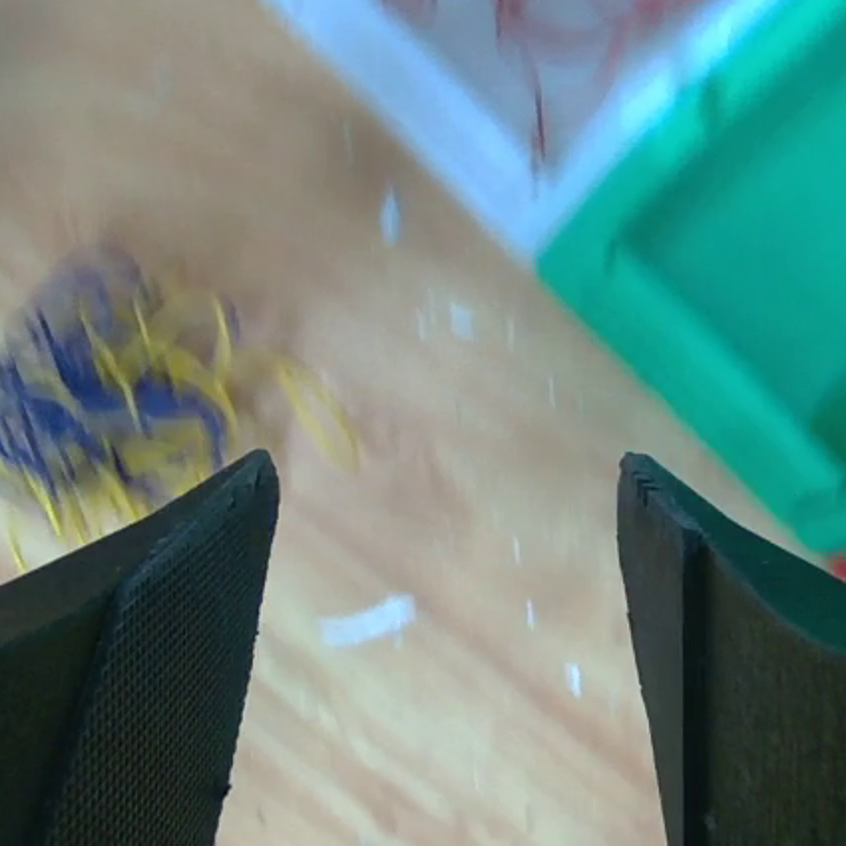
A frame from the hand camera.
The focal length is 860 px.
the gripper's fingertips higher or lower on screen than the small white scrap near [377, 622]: higher
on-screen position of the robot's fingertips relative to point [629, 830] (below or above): above
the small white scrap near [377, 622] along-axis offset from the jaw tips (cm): 4.0
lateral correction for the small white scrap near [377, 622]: left
